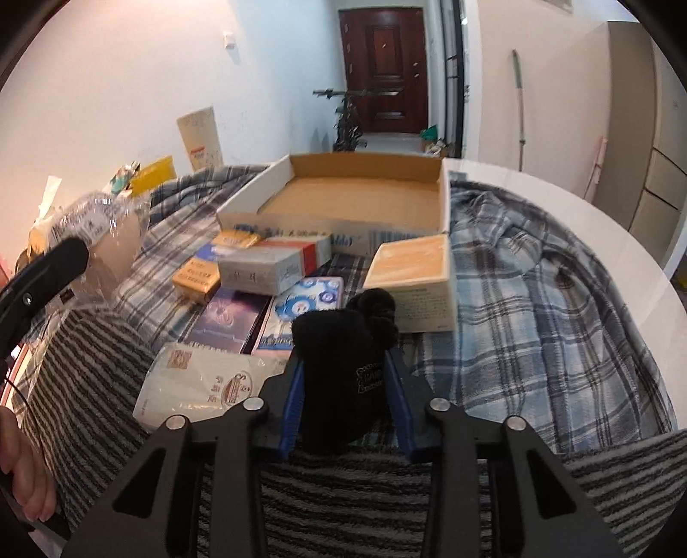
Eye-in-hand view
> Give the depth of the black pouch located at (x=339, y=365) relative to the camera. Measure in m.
0.109 m
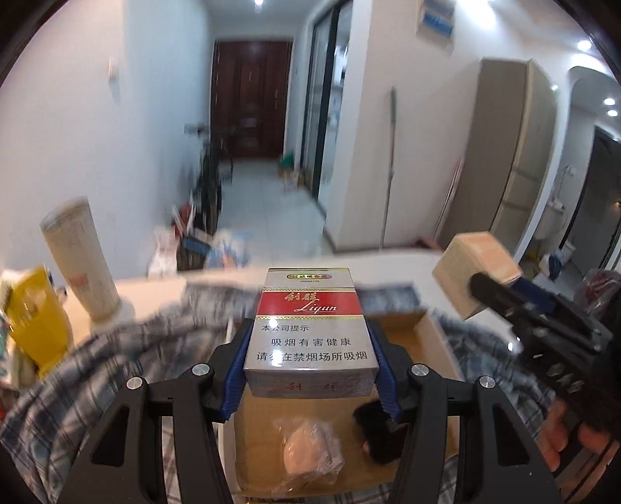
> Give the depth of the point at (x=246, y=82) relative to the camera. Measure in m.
2.802 m
